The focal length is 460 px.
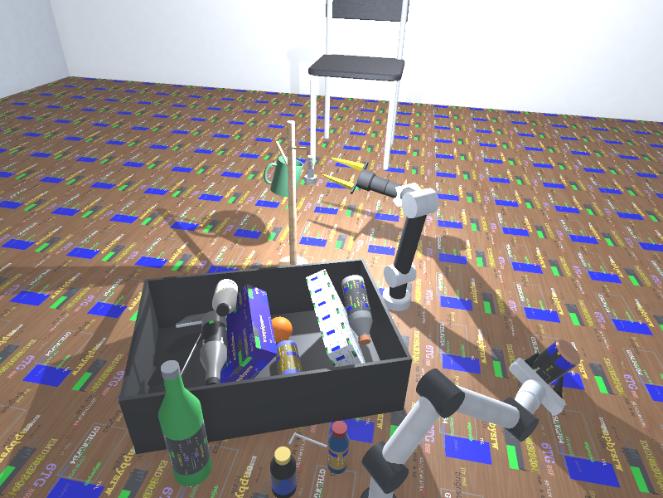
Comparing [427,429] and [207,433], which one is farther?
[207,433]

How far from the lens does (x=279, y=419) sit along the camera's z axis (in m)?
1.009

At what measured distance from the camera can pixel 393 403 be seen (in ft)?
3.494

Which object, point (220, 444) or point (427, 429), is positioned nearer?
point (427, 429)

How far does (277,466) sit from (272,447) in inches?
5.46

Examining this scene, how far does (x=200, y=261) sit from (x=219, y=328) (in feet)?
1.783

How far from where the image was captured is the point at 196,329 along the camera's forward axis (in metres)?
1.294

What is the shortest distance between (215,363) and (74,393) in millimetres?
390

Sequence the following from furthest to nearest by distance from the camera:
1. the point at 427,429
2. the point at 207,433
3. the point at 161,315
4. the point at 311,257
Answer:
the point at 311,257, the point at 161,315, the point at 207,433, the point at 427,429

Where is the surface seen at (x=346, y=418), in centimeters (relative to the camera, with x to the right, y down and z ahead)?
(3.6, 39.3, 105.8)

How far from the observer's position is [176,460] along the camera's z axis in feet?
2.852

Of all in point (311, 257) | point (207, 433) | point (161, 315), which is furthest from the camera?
point (311, 257)

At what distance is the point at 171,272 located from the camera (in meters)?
1.523

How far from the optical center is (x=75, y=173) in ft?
7.127

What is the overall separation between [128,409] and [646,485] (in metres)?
1.067

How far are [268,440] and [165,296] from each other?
1.595 feet

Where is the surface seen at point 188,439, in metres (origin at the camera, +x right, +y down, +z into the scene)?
(-0.264, 0.351, 0.841)

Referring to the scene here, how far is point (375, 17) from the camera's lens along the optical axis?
91.31 inches

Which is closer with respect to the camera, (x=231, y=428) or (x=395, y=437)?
(x=395, y=437)

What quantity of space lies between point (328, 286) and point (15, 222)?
4.542 feet

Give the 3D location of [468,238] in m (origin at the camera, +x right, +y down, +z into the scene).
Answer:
(0.531, -0.040, 1.768)

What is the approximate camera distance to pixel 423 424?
30.41 inches

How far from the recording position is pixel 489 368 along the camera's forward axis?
3.960 ft
